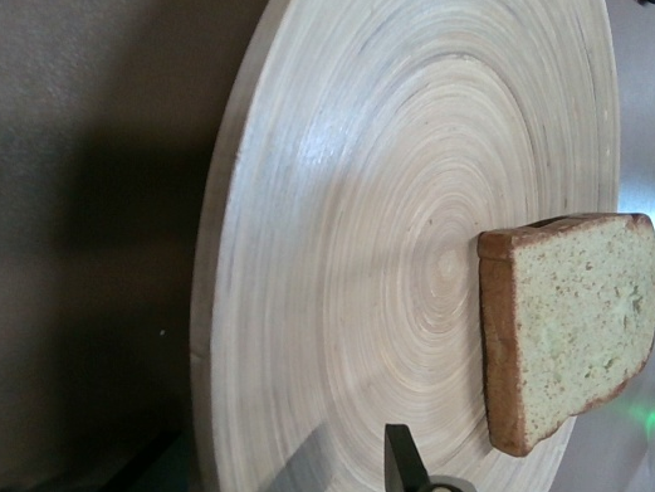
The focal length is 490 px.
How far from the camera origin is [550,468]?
0.908ft

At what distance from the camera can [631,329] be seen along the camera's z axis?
294mm

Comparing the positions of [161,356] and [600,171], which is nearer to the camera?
[161,356]

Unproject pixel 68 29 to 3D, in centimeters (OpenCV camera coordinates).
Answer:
(-5.9, -5.0, 11.1)

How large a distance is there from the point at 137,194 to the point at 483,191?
0.168 m

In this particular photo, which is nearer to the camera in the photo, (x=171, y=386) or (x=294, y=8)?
(x=294, y=8)

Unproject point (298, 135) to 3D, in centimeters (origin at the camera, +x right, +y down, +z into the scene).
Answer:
(-0.7, -2.7, 12.0)

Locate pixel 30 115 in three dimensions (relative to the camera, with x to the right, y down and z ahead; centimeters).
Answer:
(-6.6, -2.9, 10.7)

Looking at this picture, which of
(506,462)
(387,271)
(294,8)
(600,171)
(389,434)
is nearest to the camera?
(294,8)

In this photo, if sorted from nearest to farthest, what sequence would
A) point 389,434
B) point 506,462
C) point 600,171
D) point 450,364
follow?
point 389,434
point 450,364
point 506,462
point 600,171

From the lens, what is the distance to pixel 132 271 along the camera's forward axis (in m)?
0.129

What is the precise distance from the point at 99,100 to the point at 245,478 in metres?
0.097

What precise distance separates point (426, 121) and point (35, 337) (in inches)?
6.00

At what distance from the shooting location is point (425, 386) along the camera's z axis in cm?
22.0

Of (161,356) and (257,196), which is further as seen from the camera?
(161,356)

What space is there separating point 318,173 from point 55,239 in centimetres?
6.9

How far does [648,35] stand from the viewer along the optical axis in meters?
0.476

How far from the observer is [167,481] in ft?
0.448

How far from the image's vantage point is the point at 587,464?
20.51 inches

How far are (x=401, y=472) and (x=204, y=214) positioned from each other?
82 mm

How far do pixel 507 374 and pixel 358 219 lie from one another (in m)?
0.131

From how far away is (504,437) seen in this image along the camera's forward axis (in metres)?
0.248

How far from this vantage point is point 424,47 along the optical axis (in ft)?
0.579
